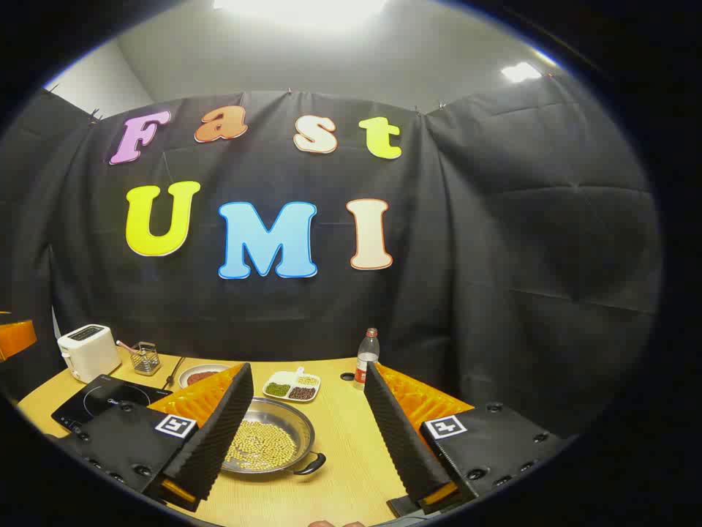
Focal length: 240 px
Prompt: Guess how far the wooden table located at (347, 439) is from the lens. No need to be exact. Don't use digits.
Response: three hundred ninety-five millimetres

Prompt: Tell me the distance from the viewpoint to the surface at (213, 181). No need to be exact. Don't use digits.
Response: seven hundred thirty-two millimetres

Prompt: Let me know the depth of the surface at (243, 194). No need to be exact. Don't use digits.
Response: seven hundred seventy-three millimetres

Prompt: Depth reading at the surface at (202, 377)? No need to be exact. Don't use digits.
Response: five hundred thirty-three millimetres

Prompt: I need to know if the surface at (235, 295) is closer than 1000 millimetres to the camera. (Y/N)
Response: Y

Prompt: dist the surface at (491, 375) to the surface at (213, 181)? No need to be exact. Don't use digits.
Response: one thousand three hundred fifty millimetres

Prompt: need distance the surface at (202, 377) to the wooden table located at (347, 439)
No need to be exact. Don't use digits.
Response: four hundred seventy-five millimetres

